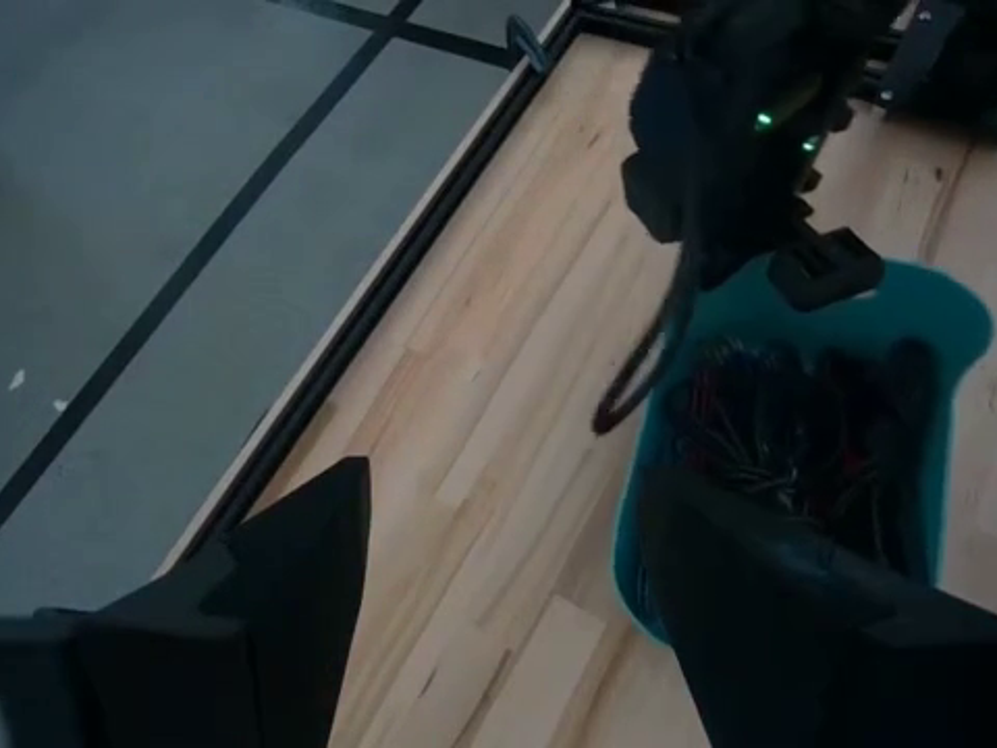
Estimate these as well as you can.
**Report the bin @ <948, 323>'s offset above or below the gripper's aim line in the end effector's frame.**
Down: 1.9 inches

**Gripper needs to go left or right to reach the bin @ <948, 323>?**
Right

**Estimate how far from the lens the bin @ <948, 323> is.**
15.8 inches

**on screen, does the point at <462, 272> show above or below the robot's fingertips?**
Above

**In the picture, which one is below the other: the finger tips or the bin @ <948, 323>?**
The finger tips

